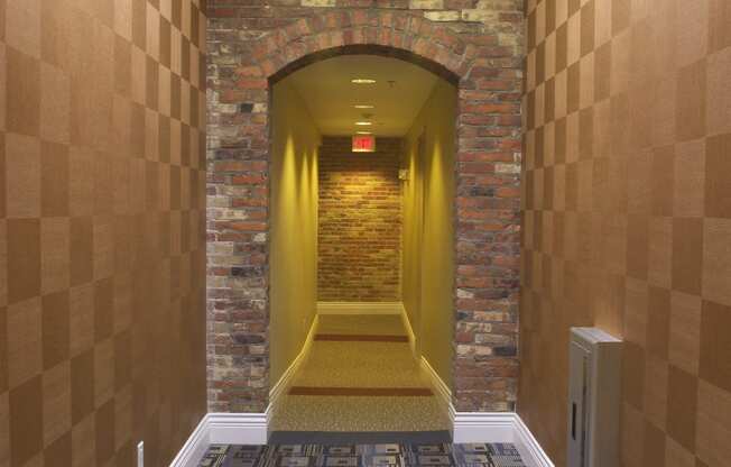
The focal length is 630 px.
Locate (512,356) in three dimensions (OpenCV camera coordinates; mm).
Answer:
(944, 786, 4055)

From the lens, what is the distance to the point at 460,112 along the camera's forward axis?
401cm

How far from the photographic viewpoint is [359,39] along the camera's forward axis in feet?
12.9

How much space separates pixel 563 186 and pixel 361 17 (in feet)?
5.52

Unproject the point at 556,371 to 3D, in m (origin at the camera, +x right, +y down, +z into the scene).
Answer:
(0.98, 0.70, 3.23)

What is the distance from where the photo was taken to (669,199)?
207 centimetres

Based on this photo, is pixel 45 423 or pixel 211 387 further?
pixel 211 387

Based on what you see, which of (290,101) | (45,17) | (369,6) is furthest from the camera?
(290,101)

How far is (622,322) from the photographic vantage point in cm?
245

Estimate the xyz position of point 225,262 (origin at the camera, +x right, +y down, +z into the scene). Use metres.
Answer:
(-0.88, 0.18, 4.01)

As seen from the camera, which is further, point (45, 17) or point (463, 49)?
point (463, 49)

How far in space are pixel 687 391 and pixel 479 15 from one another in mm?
2743

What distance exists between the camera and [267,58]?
13.0 ft

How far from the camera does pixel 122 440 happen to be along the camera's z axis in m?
2.62

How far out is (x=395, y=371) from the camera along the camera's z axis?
624cm

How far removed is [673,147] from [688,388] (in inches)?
30.0

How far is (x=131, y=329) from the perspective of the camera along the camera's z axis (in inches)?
106

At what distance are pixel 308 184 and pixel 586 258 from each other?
213 inches

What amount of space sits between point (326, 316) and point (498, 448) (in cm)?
606

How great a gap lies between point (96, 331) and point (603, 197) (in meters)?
2.08

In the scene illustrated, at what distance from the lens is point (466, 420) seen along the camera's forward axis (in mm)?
4074

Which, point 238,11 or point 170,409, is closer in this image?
point 170,409

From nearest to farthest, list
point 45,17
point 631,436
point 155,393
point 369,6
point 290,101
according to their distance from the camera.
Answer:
point 45,17
point 631,436
point 155,393
point 369,6
point 290,101
